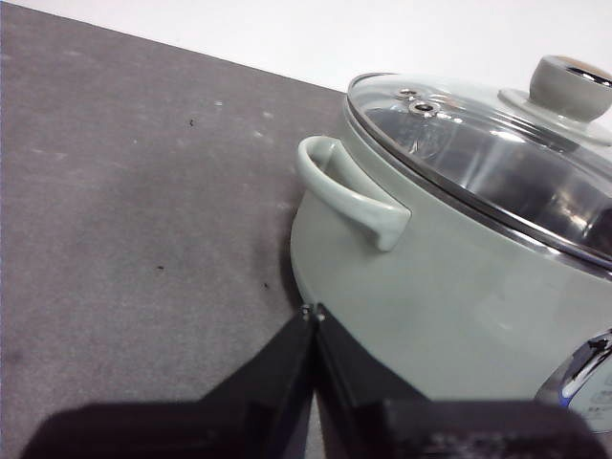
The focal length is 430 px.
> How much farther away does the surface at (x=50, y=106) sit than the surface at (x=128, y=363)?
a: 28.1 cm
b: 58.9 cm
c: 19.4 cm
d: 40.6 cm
c
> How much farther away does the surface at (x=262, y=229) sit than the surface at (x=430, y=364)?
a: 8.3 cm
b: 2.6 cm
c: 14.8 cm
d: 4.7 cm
c
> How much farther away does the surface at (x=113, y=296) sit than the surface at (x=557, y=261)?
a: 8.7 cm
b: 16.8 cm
a
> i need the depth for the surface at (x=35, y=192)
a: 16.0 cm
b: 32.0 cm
b
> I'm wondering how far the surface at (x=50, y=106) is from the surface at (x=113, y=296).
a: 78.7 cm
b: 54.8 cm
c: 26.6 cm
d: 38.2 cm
c
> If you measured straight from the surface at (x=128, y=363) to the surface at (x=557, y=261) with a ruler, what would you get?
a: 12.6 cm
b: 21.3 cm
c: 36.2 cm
b
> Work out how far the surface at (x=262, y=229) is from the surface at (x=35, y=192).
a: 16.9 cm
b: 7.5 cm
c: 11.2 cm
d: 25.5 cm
a
